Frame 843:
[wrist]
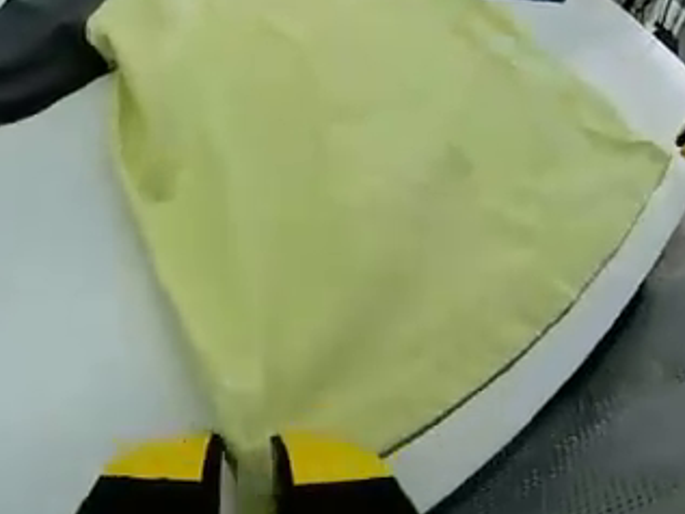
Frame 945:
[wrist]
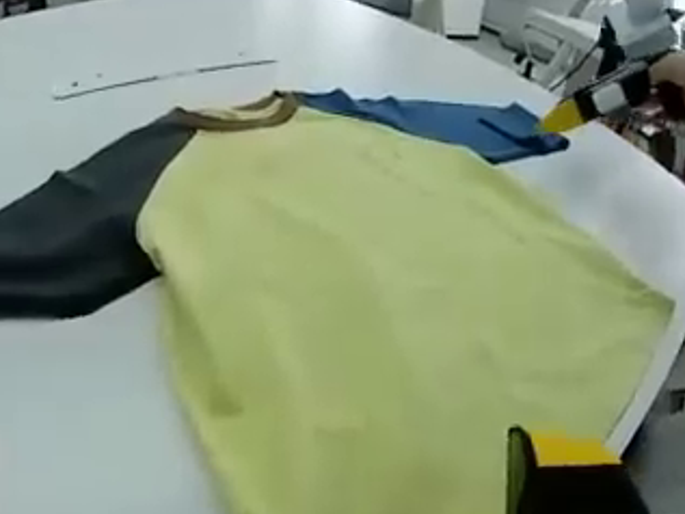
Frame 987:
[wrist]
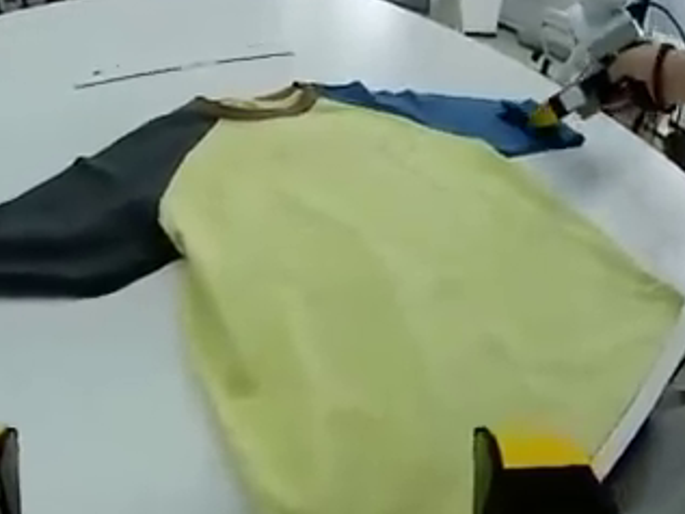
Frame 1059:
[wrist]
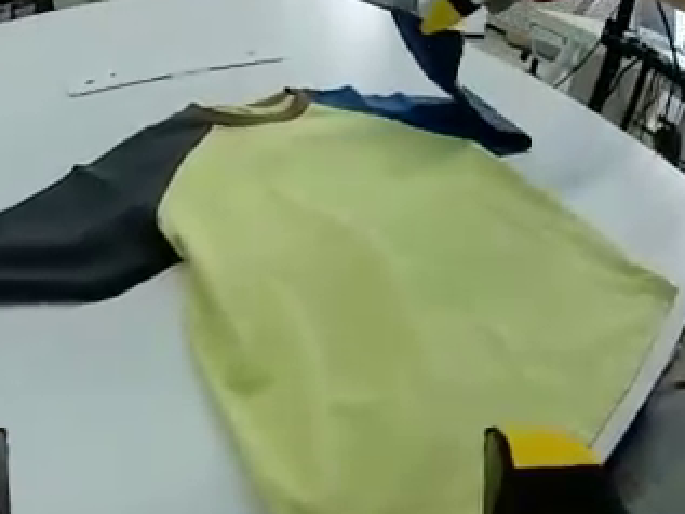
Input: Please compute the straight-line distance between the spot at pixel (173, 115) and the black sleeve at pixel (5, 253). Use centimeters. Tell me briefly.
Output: Somewhere around 22.5 centimetres.
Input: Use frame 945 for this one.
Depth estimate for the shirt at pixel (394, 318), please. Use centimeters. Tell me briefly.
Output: Somewhere near 26.6 centimetres.
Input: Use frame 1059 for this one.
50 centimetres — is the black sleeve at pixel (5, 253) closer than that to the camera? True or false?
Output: True.
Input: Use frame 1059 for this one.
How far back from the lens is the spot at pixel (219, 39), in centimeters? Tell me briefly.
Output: Approximately 62.8 centimetres.
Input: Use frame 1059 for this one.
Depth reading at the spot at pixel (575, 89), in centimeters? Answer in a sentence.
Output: It's 240.1 centimetres away.
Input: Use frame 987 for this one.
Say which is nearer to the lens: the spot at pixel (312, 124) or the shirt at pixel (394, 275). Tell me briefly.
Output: The shirt at pixel (394, 275), I think.
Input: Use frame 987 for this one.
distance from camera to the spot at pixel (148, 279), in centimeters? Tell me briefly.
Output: Approximately 25.1 centimetres.
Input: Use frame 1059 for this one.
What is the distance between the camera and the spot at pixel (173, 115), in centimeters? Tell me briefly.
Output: Approximately 40.3 centimetres.
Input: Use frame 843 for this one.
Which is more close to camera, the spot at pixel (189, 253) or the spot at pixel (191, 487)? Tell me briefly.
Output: The spot at pixel (191, 487), I think.
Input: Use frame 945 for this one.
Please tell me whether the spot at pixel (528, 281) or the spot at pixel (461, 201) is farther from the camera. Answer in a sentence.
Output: The spot at pixel (461, 201) is more distant.
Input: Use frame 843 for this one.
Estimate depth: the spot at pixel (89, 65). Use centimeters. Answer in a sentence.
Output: The spot at pixel (89, 65) sits about 20.9 centimetres away.
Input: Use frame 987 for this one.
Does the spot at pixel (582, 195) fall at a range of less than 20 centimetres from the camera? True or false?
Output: False.
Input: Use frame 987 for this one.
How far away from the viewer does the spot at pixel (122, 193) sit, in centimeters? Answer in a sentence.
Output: I'd say 29.5 centimetres.
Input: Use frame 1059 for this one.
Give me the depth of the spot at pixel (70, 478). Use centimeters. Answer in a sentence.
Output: The camera is 16.0 centimetres from the spot at pixel (70, 478).
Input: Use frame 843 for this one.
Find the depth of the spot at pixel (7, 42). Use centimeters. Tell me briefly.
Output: Approximately 20.5 centimetres.
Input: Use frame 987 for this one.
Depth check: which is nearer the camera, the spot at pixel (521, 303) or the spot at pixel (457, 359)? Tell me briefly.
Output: the spot at pixel (457, 359)
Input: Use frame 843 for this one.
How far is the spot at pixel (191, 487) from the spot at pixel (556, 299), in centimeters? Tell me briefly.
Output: Straight line: 18.5 centimetres.
